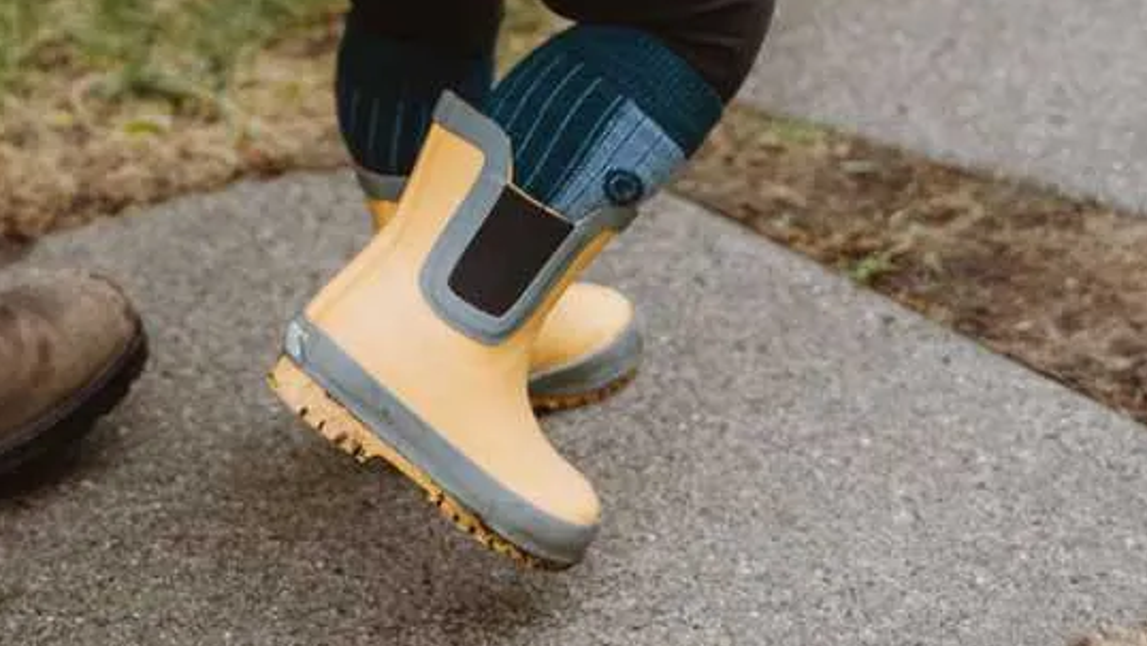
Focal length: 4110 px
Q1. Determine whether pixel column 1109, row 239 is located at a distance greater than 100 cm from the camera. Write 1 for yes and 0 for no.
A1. 1

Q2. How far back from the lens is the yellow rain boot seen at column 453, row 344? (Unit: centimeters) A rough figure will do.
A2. Approximately 172 cm.

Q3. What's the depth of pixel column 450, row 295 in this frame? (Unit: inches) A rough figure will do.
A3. Approximately 68 in.

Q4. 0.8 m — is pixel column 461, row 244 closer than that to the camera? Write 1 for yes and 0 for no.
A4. 0

